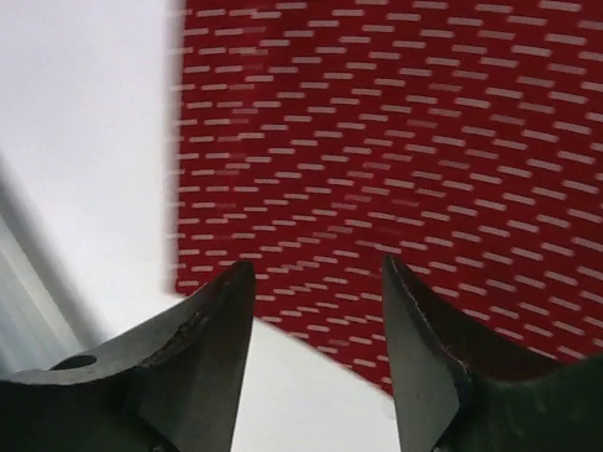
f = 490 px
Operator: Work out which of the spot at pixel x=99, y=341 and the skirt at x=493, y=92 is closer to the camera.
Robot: skirt at x=493, y=92
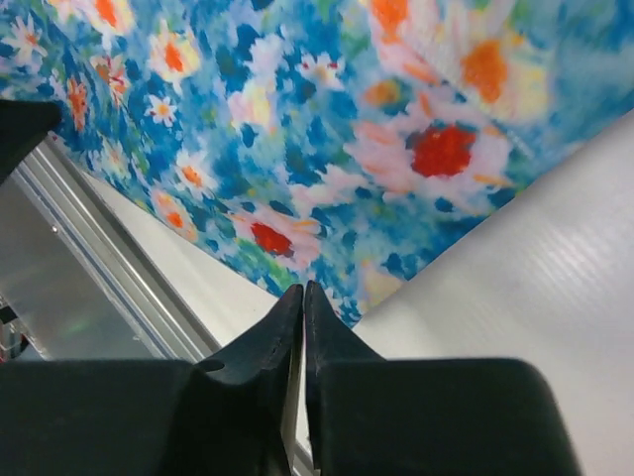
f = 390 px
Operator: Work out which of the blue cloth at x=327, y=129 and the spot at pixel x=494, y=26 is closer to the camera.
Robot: spot at pixel x=494, y=26
